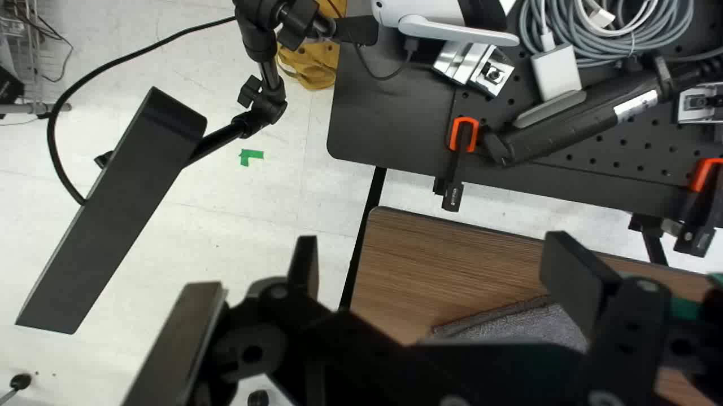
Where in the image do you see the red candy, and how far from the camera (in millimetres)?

I don't see any red candy in this image.

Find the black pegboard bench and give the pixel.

(x=390, y=123)

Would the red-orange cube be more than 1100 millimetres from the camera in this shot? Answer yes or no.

I can't find the red-orange cube in this picture.

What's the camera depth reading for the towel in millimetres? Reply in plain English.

Approximately 540 millimetres.

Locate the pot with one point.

I can't spot any pot.

